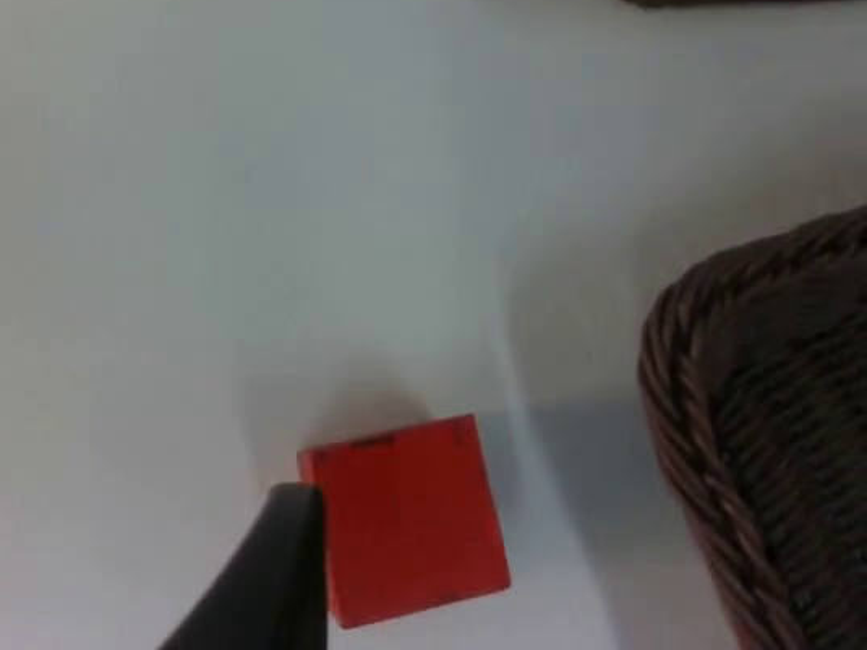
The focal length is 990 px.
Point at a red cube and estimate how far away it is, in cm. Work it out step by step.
Position in the image: (415, 540)
Opposite edges: (385, 434), (424, 608)
Span in the image = √((424 - 385)² + (608 - 434)²) = 178 px
Actual span ≈ 4.7 cm
Distance from the camera = focal length · actual span / span in the image = 990 · 4.7 / 178 = 26.1 cm
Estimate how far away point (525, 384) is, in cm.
33.6
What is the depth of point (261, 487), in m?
0.32
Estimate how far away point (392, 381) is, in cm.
33.1
